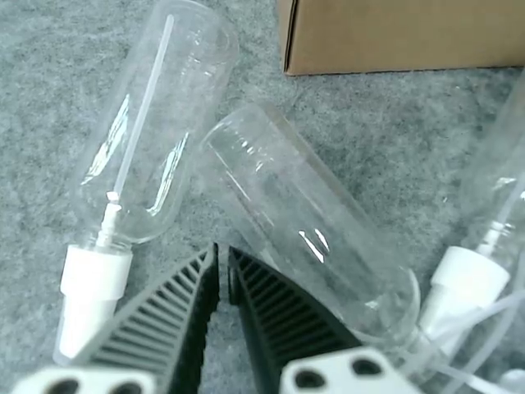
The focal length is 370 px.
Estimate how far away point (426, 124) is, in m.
0.184
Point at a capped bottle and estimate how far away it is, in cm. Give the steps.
Pixel: (148, 122)
Endpoints: (80, 159), (179, 207)
Size in the image = sqrt((179 - 80)^2 + (207 - 159)^2) = 110 px
Physical size: about 5.6 cm
Depth = focal length * physical size / size in the image = 370 * 5.6 / 110 = 18.8 cm
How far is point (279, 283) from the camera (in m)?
0.107
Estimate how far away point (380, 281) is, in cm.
15.9
